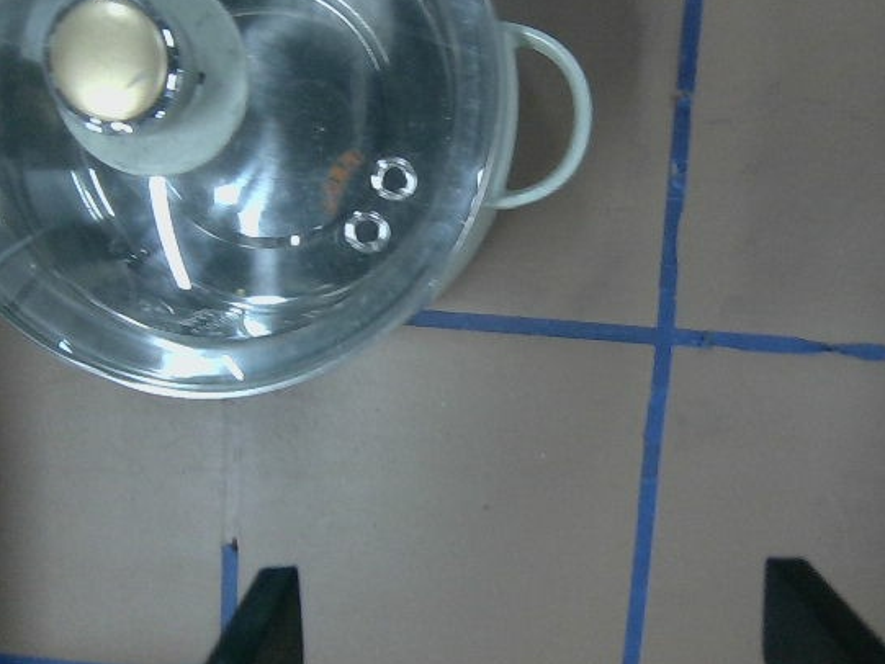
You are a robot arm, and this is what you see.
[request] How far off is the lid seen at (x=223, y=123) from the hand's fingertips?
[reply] 18.6 centimetres
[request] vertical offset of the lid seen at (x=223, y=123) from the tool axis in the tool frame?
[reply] 11.1 centimetres up
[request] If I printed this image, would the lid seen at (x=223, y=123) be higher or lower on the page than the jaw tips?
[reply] higher
